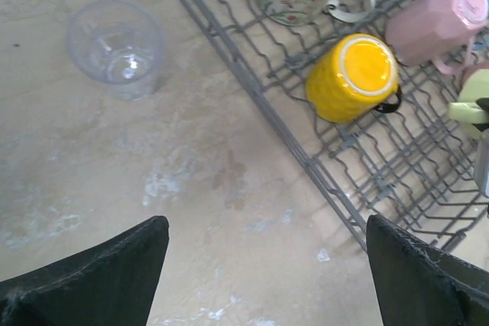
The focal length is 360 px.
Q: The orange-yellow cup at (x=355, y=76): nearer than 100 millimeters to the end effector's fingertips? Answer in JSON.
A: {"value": false}
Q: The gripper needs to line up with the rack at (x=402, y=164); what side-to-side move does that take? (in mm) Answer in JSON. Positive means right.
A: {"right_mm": 174}
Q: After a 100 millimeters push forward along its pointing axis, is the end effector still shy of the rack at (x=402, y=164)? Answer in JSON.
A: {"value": true}
